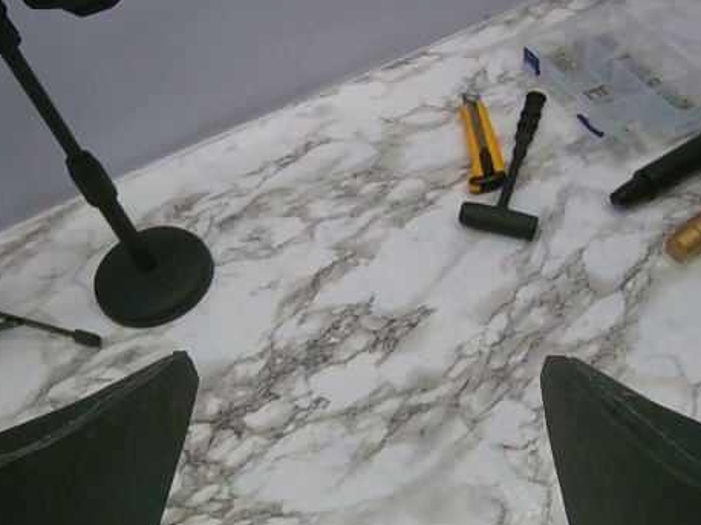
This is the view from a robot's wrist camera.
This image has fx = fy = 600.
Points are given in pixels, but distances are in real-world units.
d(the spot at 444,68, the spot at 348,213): 25 centimetres
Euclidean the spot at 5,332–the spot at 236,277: 21 centimetres
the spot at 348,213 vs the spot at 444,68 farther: the spot at 444,68
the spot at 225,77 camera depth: 67 centimetres
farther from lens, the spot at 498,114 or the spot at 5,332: the spot at 498,114
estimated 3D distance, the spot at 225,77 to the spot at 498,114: 30 centimetres
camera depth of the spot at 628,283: 51 centimetres
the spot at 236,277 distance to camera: 57 centimetres
